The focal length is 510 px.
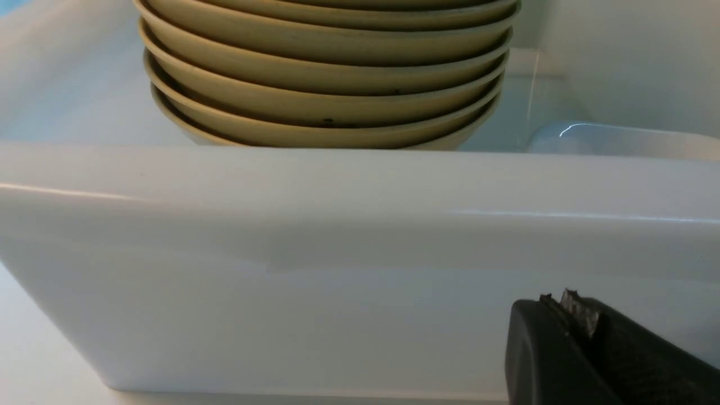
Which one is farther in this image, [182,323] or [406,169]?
[182,323]

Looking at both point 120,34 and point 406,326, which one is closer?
point 406,326

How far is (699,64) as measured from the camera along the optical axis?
1.074ft

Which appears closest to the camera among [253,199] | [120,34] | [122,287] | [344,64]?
[253,199]

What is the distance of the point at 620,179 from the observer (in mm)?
127

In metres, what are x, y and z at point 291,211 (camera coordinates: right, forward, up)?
(-0.016, 0.118, -0.001)

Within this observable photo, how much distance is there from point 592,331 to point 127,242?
10.7cm

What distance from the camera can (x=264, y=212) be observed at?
11.8 cm

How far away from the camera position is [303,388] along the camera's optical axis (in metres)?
0.219

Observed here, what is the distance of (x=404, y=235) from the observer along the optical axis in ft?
0.396

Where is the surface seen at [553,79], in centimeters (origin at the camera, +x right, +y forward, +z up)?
(19.0, 50.9, 12.9)

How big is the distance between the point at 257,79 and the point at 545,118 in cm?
30.9

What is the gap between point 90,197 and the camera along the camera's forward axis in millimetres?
118

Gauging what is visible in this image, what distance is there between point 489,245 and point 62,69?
212mm

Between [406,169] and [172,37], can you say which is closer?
[406,169]

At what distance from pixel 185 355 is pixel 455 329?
0.103 meters

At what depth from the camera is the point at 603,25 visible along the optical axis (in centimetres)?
44.6

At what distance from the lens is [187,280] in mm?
151

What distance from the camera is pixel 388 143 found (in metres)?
0.234

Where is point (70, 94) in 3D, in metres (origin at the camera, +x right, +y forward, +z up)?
(-0.136, 0.238, 0.054)

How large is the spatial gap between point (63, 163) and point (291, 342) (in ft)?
0.315

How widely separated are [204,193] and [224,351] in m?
0.093

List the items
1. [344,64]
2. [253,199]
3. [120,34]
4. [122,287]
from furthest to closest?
[120,34]
[344,64]
[122,287]
[253,199]
